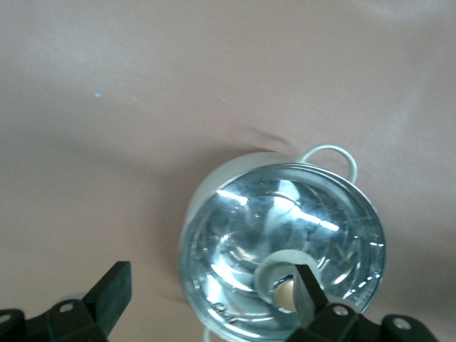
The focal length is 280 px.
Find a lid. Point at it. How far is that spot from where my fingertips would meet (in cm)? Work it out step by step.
Where the fingertips would meet: pixel (212, 278), depth ≈ 16.4 cm
Lid: pixel (300, 208), depth ≈ 39.4 cm
Ahead = object depth - fingertip depth = 39.4 - 16.4 = 23.0 cm
Right of the fingertips ≈ 11.0 cm
Down from the fingertips ≈ -1.3 cm
Total distance = √(ahead² + right² + down²) = √(23.0² + 11.0² + (-1.3)²) = 25.5 cm
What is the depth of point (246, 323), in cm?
35.8
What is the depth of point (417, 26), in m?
0.42
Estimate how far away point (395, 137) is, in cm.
44.4
